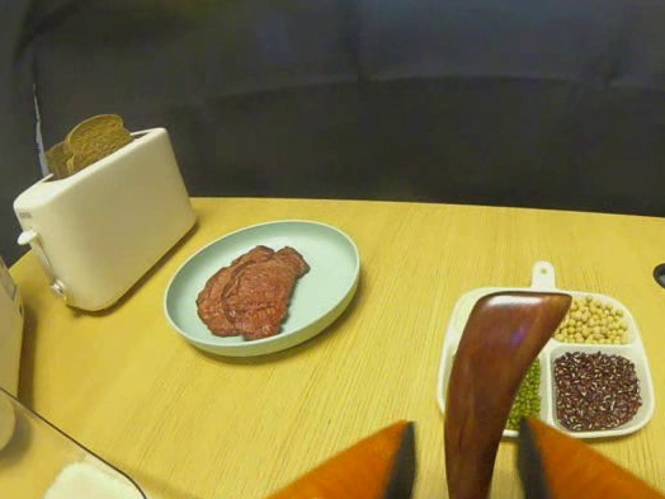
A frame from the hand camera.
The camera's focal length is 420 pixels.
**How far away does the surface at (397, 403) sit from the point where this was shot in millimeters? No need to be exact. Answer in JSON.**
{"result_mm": 280}

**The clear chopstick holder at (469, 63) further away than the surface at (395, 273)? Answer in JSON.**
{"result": null}

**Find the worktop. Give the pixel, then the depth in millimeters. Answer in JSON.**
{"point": [359, 399], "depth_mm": 292}

